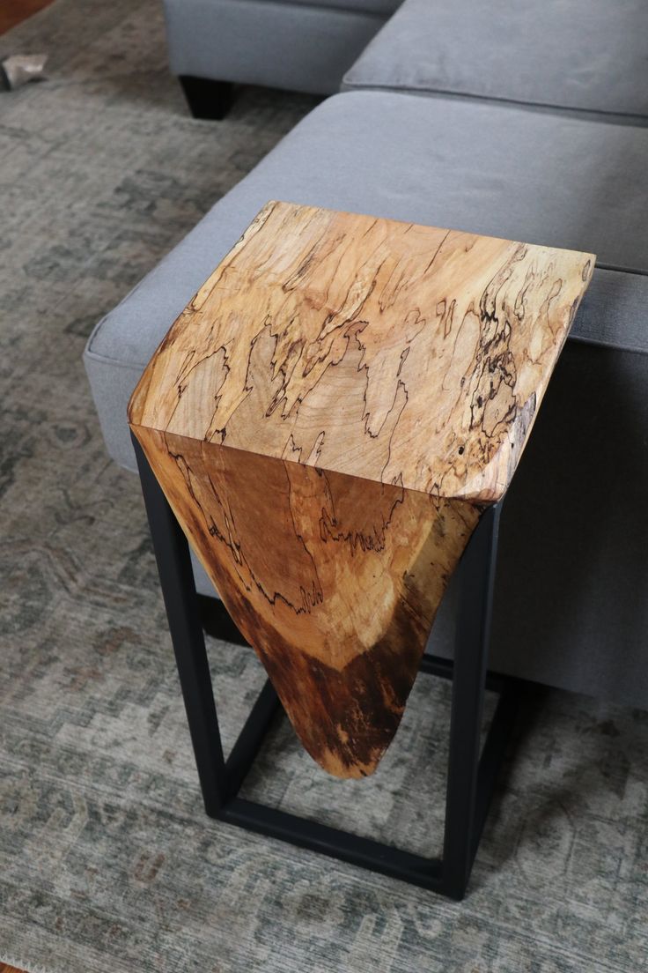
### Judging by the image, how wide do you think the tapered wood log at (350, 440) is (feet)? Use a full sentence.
The true width of the tapered wood log at (350, 440) is 1.1 ft.

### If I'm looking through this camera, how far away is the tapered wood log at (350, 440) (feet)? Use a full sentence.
The tapered wood log at (350, 440) has a depth from the camera of 4.2 ft.

